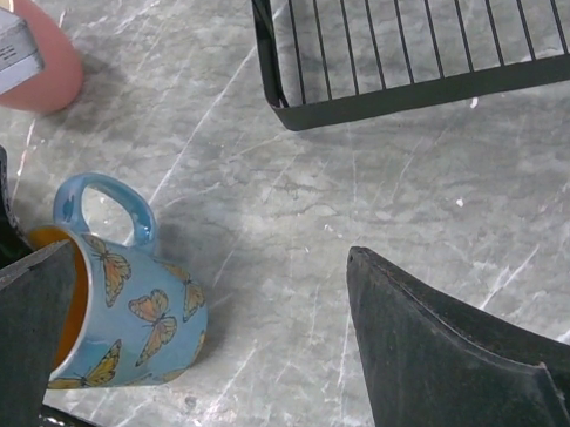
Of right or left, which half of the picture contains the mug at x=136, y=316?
left

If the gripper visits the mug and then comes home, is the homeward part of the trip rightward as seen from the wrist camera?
yes

